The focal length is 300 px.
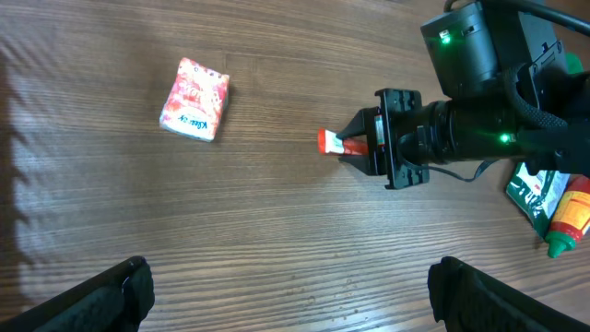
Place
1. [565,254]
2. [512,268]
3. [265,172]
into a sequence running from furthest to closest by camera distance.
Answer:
1. [565,254]
2. [512,268]
3. [265,172]

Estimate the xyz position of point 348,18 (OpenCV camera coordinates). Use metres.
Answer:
(0.076, -0.213, 0.428)

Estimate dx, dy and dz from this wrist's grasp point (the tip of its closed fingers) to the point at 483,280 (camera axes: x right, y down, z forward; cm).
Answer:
(4.8, -0.5, -2.1)

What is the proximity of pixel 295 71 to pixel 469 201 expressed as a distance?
13.70 inches

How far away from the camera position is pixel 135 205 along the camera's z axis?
29.6 cm

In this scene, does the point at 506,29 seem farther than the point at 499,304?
Yes

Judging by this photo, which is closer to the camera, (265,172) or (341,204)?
(265,172)

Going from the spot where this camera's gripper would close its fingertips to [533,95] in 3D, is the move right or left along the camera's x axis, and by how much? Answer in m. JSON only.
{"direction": "right", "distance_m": 0.153}

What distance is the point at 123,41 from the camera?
0.310m

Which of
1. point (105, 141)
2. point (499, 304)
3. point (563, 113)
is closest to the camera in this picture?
point (499, 304)

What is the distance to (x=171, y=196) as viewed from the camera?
1.017 ft

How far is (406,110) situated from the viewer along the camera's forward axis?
1.013 ft

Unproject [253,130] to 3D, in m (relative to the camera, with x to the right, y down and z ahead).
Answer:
(-0.049, -0.043, 0.354)

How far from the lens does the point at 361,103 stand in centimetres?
42.0

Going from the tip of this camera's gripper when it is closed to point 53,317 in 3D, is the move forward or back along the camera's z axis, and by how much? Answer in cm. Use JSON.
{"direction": "back", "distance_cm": 3.6}

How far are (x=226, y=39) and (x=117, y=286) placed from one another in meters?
0.333

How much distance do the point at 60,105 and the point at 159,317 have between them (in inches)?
8.91

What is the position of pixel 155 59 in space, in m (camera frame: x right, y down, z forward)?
(-0.151, -0.116, 0.320)

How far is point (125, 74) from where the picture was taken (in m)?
0.307

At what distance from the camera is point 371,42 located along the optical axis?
440 mm

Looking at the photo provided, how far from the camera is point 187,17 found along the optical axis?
0.339m

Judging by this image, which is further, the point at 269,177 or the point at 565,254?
the point at 565,254

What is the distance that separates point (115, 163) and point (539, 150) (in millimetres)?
350

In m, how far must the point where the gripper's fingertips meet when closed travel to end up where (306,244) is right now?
0.274

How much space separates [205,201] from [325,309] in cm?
19.5

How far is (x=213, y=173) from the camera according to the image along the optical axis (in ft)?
1.081

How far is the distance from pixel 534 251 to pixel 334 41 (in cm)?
51.1
